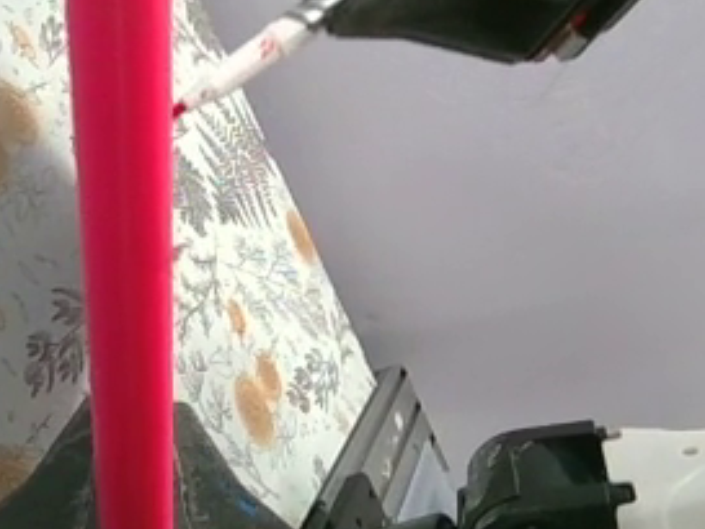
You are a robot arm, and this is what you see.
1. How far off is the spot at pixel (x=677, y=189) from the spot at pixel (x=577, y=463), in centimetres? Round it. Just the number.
32
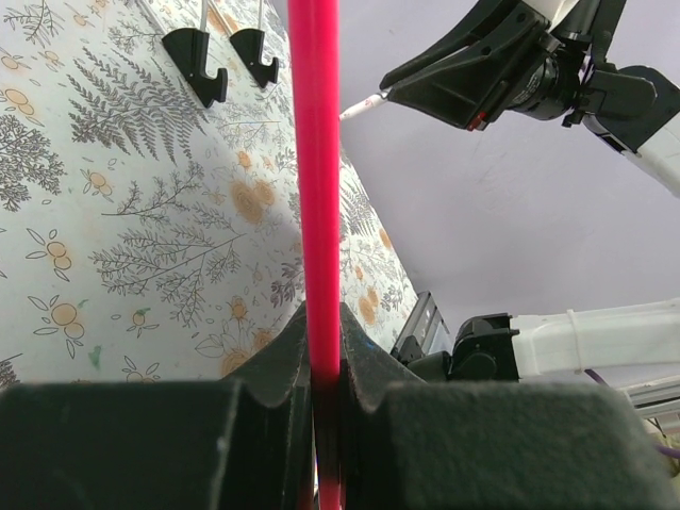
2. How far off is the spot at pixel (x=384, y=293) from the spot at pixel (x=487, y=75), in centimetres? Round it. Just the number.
35
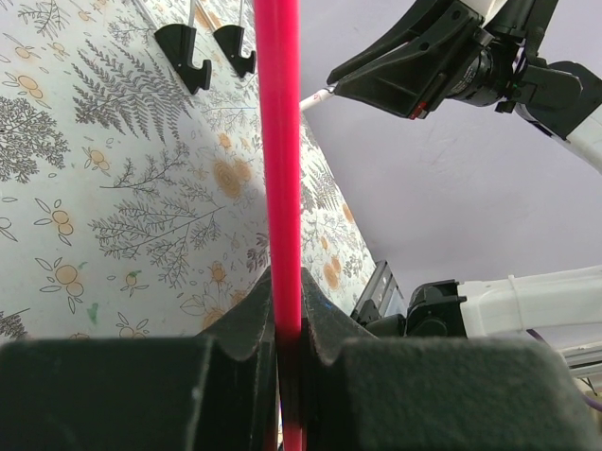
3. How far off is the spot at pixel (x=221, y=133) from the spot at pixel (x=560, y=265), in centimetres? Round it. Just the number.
66
